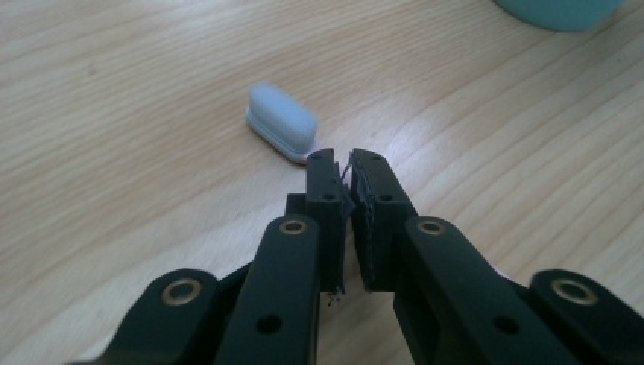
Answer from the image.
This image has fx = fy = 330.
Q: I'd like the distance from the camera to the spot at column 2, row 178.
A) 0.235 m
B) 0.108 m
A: B) 0.108 m
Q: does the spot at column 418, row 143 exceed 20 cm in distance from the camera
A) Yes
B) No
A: B) No
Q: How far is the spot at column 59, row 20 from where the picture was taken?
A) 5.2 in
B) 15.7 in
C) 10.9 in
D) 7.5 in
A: A) 5.2 in
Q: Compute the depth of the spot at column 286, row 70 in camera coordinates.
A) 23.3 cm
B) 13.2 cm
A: B) 13.2 cm
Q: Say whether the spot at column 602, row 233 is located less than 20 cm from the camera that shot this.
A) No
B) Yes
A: B) Yes
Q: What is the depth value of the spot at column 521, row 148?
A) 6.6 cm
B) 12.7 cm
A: B) 12.7 cm
